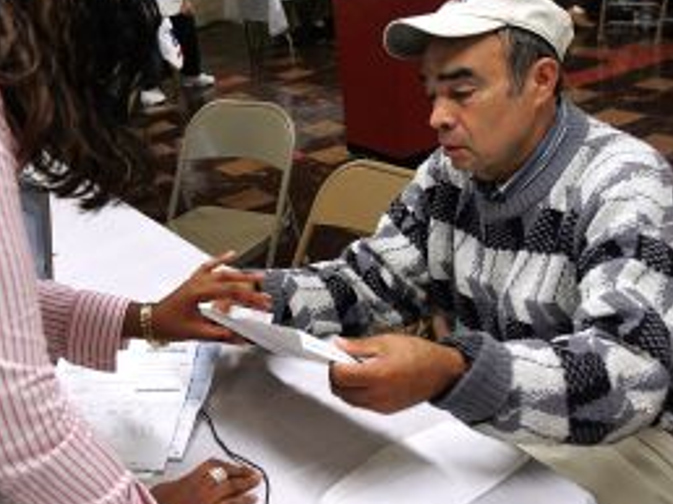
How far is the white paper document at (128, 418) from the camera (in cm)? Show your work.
Endpoints: (66, 393), (184, 393)
Real span ≈ 18.2 cm
Span in pixels = 184 - 66 = 118 px
Focal length ≈ 870 px
Distance = focal length · real span / span in pixels = 870 · 18.2 / 118 = 134.2 cm
